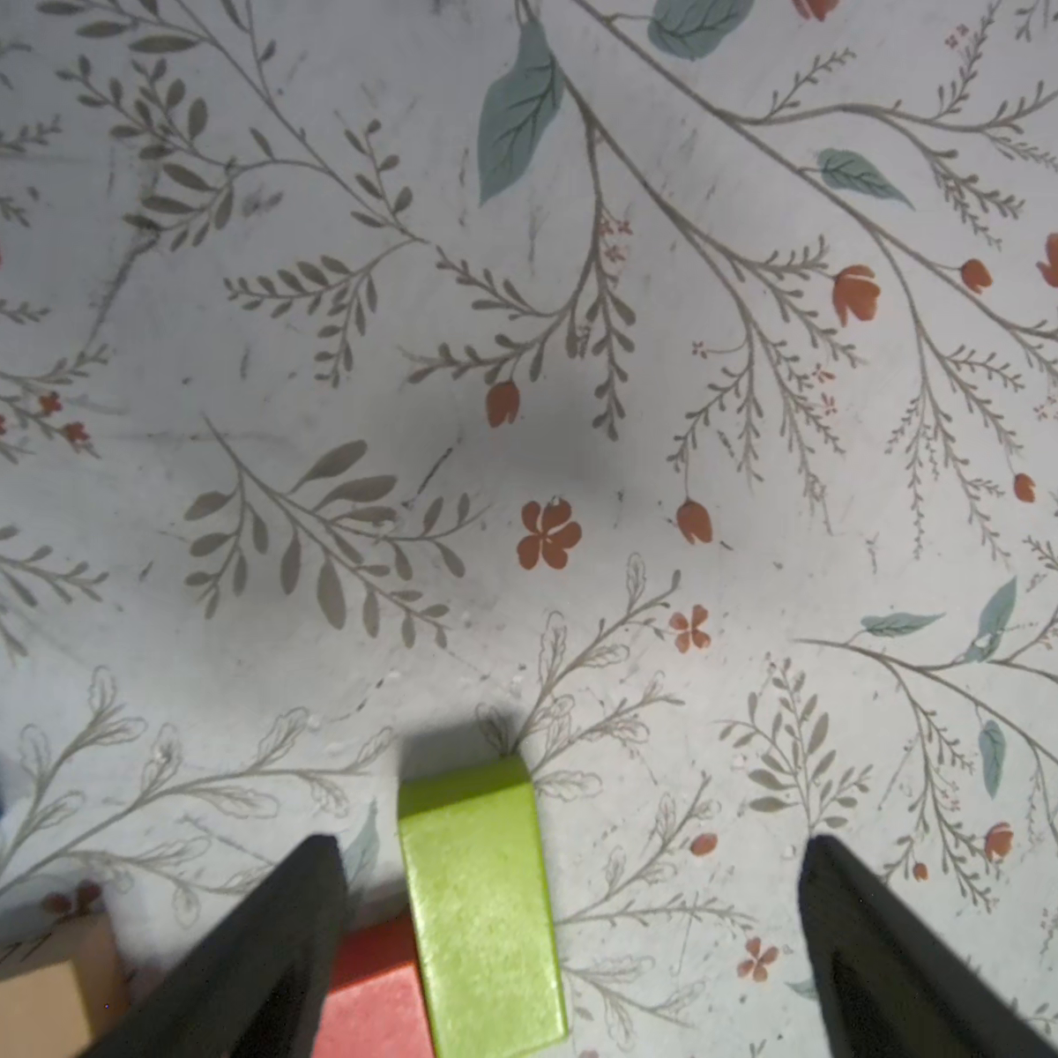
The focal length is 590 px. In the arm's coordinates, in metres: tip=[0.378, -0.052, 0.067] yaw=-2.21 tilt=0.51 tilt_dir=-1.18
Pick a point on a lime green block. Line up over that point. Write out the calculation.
Lime green block: pixel (483, 908)
Going straight down, the gripper lands at: (511, 745)
Offset right in the picture: about -0.009 m
Offset up in the picture: about -0.030 m
Picture right, in the arm's axes = (cos(yaw), sin(yaw)) = (cos(-2.21), sin(-2.21)) = (-0.597, -0.803)
Picture up, in the arm's axes = (-sin(yaw), cos(yaw)) = (0.803, -0.597)
Move = offset right * picture right + offset up * picture up = -0.009 * (-0.597, -0.803) + (-0.030) * (0.803, -0.597) = (-0.019, 0.025) m
New position = tip + move = (0.378, -0.052) + (-0.019, 0.025) = (0.359, -0.027) m
Distance to move = sqrt((-0.019)^2 + 0.025^2) = 0.031 m
Lined up before the move (within 0.02 m)? 0.031 >= 0.02, so no
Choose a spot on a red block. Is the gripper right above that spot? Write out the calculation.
Red block: pixel (374, 988)
Going straight down, the gripper lands at: (511, 745)
Offset right in the picture: about -0.032 m
Offset up in the picture: about -0.044 m
Picture right, in the arm's axes = (cos(yaw), sin(yaw)) = (cos(-2.21), sin(-2.21)) = (-0.597, -0.803)
Picture up, in the arm's axes = (-sin(yaw), cos(yaw)) = (0.803, -0.597)
Move = offset right * picture right + offset up * picture up = -0.032 * (-0.597, -0.803) + (-0.044) * (0.803, -0.597) = (-0.016, 0.052) m
New position = tip + move = (0.378, -0.052) + (-0.016, 0.052) = (0.362, 0.000) m
Distance to move = sqrt((-0.016)^2 + 0.052^2) = 0.054 m
Lined up (within 0.02 m)? 0.054 >= 0.02, so no
